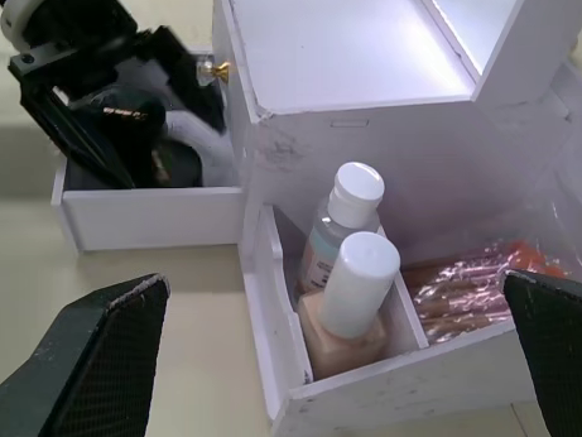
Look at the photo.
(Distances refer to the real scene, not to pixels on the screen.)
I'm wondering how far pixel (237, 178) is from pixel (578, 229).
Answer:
around 201 mm
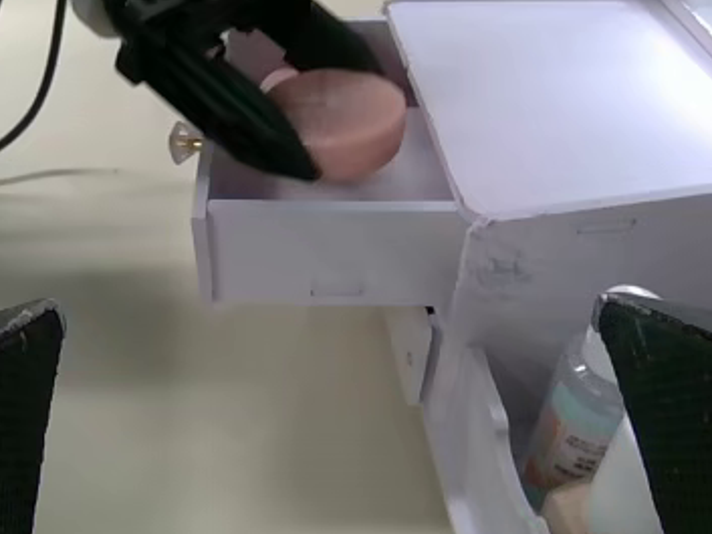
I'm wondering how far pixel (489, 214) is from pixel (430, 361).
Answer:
around 83 mm
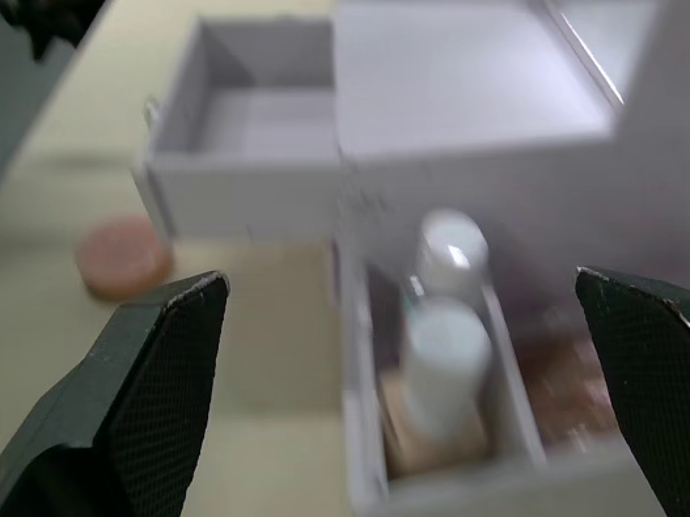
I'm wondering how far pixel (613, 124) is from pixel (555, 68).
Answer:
around 57 mm
